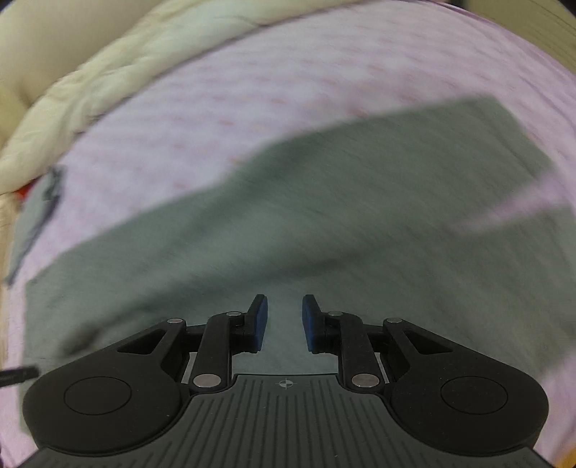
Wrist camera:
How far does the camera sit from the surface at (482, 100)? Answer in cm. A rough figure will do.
I'd say 24 cm.

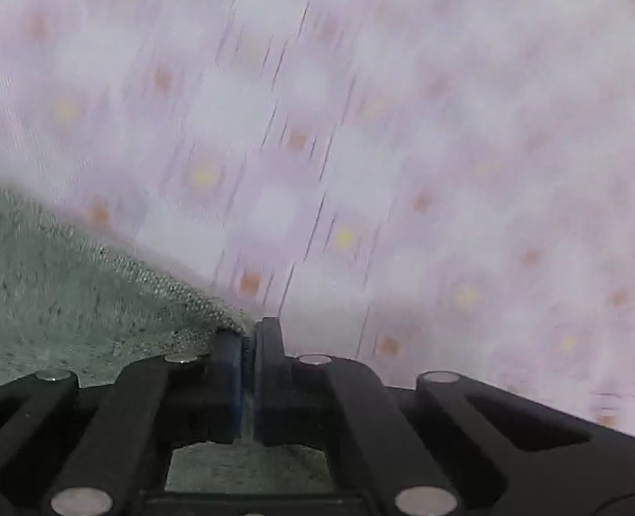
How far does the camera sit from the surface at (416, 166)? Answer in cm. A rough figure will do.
I'd say 32 cm.

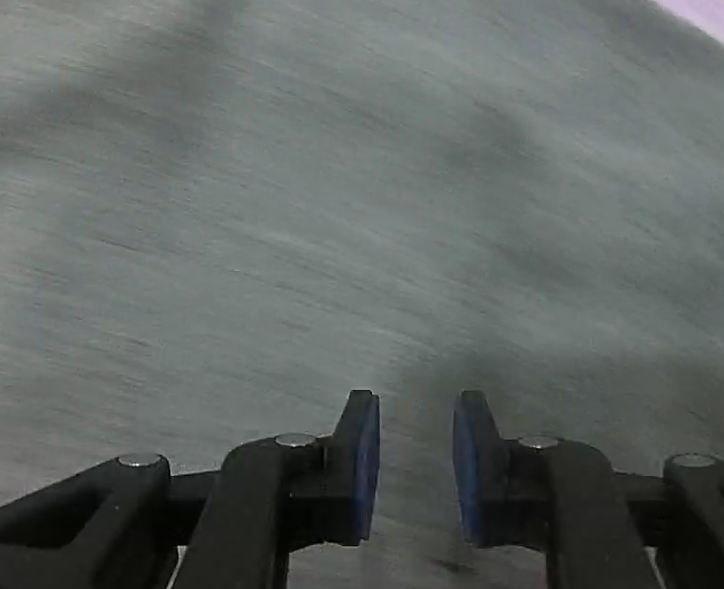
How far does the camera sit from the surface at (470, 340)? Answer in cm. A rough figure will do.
I'd say 16 cm.

